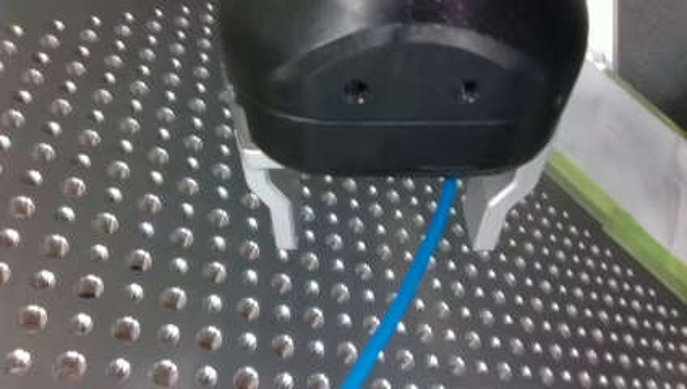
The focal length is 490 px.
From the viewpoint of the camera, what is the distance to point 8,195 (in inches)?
7.02

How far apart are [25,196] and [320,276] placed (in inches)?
4.66

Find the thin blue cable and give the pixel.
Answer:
(402, 295)

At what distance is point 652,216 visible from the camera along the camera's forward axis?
44.4 cm

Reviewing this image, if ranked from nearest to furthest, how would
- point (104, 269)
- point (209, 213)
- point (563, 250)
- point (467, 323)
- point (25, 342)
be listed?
1. point (25, 342)
2. point (104, 269)
3. point (209, 213)
4. point (467, 323)
5. point (563, 250)

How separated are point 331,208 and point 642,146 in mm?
450

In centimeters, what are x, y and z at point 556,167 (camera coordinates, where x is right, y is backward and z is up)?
(17.1, -40.7, 3.5)

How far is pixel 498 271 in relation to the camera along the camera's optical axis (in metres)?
0.28

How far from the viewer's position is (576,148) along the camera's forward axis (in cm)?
45.9

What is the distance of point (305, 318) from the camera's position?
0.670 ft

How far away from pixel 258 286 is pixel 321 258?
0.119ft

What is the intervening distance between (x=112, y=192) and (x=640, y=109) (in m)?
0.64

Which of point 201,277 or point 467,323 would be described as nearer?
point 201,277

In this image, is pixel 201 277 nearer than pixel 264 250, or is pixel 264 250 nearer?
pixel 201 277

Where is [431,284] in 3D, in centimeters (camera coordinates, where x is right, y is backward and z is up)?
(4.2, -25.2, -3.8)

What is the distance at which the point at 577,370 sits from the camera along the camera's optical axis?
0.862 ft

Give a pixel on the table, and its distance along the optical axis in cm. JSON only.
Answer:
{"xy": [122, 243], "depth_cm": 18.7}

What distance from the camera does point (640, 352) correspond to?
0.989ft

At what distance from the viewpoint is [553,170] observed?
0.41 m
